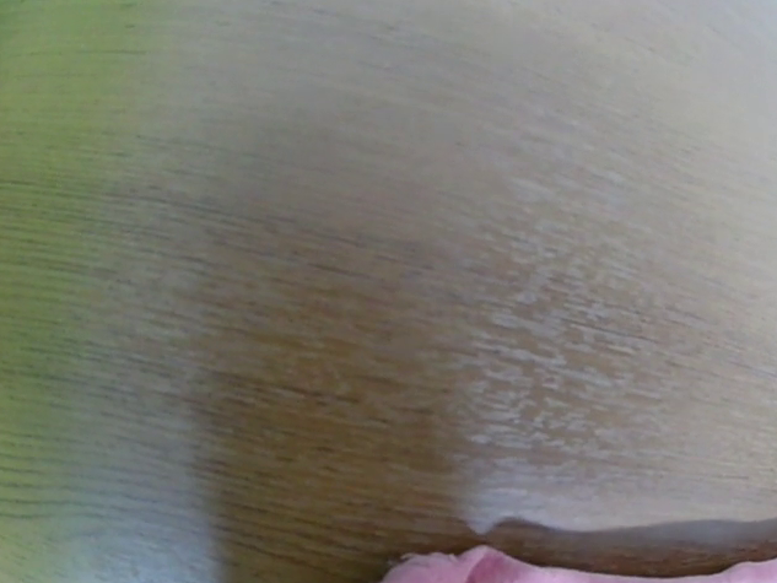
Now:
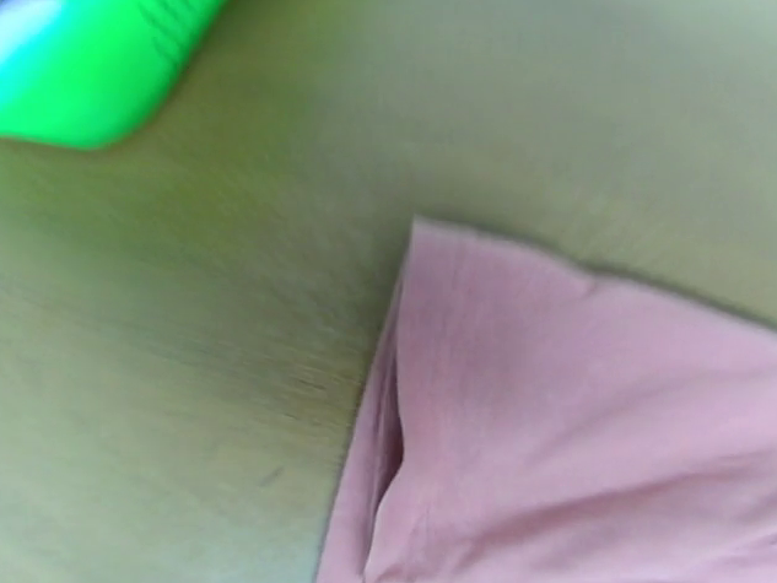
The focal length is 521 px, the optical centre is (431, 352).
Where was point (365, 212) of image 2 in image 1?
out of view
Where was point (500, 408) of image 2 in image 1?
out of view
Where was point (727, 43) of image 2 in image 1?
[757, 432]
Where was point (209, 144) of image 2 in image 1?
out of view
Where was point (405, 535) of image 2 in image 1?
out of view
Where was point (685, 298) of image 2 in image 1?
out of view
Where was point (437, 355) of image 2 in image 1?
out of view
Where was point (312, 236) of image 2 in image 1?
out of view
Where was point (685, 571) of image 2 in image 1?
out of view
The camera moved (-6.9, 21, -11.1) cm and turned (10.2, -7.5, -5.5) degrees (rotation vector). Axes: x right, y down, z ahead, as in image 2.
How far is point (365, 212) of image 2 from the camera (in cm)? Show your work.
Same point in image 1: out of view, so can't triangulate
Estimated depth ≈ 18.0 cm
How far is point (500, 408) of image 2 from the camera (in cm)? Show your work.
Same point in image 1: out of view, so can't triangulate
Estimated depth ≈ 18.1 cm
